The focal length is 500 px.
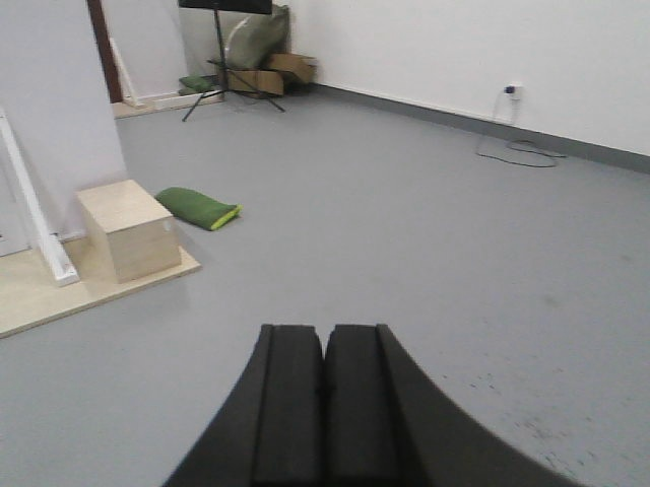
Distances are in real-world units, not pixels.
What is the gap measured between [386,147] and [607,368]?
2.139 metres

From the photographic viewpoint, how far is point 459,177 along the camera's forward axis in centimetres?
278.0

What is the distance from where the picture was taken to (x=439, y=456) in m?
0.085

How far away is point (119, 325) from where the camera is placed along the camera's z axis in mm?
1645

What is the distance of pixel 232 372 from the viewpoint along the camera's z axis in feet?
4.656

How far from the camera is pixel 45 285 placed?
5.898ft

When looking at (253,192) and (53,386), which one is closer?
(53,386)

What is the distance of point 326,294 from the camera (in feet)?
5.807

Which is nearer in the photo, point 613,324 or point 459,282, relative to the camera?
point 613,324

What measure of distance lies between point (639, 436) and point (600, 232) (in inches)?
44.38

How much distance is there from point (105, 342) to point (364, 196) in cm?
143.1

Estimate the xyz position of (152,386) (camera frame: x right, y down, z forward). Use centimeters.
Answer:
(-46.9, 43.8, 138.9)

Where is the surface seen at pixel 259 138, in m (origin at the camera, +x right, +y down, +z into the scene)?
(-0.462, -0.637, 3.607)

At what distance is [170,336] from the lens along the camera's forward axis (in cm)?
158.5

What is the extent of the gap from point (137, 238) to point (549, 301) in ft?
4.735

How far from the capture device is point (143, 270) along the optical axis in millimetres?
1851

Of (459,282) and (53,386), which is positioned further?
(459,282)
